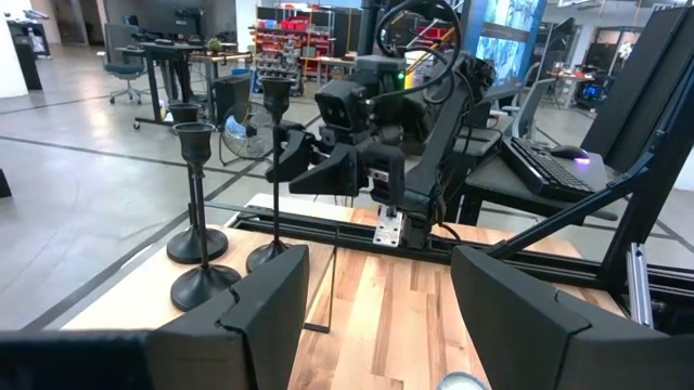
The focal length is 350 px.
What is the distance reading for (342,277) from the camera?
0.635 m

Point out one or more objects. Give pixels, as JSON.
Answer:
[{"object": "holders", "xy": [197, 206]}]

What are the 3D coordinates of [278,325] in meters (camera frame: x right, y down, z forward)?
(-0.015, 0.027, 0.074)

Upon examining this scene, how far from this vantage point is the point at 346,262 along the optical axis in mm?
678

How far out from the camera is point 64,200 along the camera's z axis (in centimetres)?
235.2

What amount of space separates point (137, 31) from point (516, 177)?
3.883 meters

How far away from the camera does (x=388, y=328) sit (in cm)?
53.5

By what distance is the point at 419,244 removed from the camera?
2.228 feet

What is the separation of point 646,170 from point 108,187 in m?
3.048

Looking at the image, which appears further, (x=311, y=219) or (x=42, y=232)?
(x=42, y=232)

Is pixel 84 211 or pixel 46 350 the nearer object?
pixel 46 350

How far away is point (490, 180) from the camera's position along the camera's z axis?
38.12 inches

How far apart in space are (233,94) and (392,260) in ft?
11.194

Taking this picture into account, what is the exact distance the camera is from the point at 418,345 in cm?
51.5

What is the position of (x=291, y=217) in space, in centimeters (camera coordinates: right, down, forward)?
(-12.9, 4.3, 77.0)

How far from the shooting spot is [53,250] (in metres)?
1.866

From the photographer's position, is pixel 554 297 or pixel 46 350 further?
pixel 554 297

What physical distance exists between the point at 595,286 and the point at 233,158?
10.906ft
